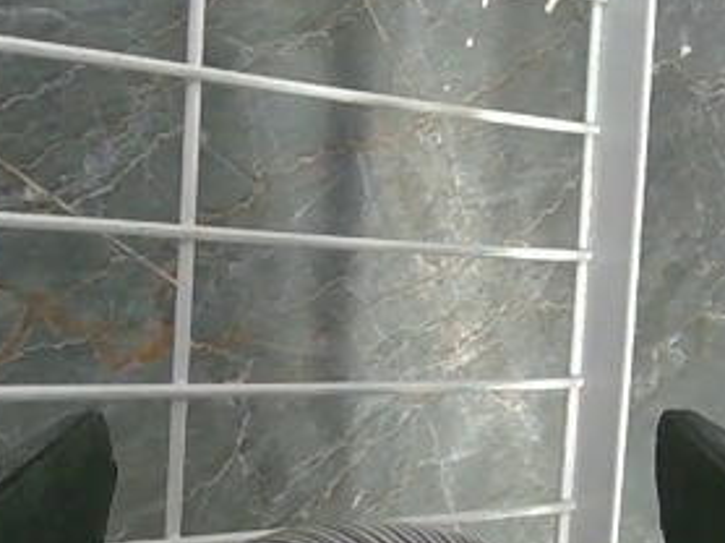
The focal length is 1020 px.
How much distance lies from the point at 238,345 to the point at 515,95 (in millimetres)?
93

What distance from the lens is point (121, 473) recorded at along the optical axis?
0.210 metres

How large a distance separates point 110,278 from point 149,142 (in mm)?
28

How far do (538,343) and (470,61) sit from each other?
0.073 meters

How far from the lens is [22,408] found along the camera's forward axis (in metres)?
0.199

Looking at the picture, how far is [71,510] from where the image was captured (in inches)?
5.12

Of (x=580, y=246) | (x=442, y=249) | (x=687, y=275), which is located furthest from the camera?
(x=687, y=275)

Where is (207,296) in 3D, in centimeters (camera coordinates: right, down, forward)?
(-3.3, 0.5, 21.6)

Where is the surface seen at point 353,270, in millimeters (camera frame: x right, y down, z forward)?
(-2, 0, 233)

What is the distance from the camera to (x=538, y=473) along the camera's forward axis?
0.865 feet

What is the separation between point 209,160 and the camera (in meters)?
0.214

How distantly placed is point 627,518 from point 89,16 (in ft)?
0.627

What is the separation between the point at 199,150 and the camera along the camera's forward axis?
213 mm

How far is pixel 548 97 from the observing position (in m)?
0.257

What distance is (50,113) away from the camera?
0.198 metres

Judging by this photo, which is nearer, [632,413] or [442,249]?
[442,249]

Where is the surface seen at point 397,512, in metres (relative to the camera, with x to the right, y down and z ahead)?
(0.009, 0.058, 0.243)

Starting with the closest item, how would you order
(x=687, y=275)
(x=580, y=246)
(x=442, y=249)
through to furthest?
(x=442, y=249), (x=580, y=246), (x=687, y=275)

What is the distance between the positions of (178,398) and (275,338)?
0.025m

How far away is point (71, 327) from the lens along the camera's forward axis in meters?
0.202

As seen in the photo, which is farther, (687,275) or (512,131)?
(687,275)

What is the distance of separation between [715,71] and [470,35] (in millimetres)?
85
